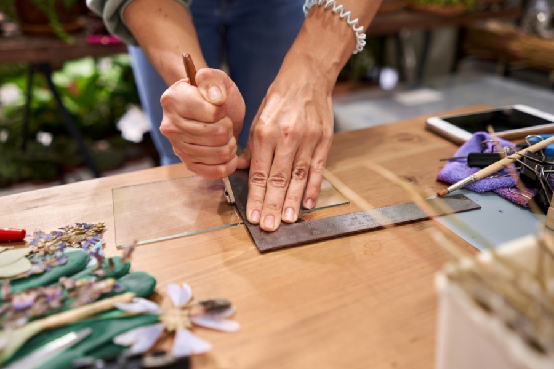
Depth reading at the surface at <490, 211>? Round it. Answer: That's 61 cm.
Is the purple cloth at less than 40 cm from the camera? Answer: no
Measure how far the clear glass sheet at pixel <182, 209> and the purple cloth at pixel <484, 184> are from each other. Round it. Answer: Close to 33 cm.
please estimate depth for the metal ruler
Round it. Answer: 60 cm.
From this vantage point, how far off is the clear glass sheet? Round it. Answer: I'd say 63 cm.
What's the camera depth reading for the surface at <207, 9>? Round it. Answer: I'd estimate 88 cm.
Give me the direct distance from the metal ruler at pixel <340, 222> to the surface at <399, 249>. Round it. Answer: It comes to 7 cm.
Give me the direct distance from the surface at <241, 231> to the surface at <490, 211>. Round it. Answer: Looks like 26 cm.
